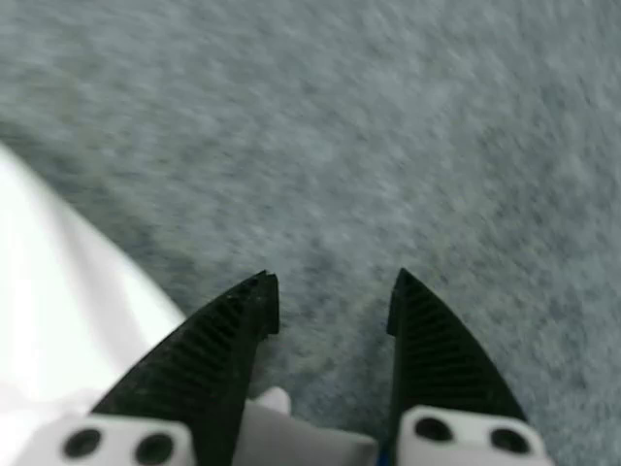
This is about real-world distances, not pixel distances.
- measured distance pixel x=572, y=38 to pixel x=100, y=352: 19.4 centimetres.
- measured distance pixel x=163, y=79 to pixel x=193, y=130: 1.8 centimetres.
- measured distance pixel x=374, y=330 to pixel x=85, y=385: 9.7 centimetres.
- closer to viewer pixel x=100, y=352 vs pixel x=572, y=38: Pixel x=100, y=352.
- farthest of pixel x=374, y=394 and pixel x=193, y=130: Pixel x=374, y=394.
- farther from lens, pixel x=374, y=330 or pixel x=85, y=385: Pixel x=374, y=330.
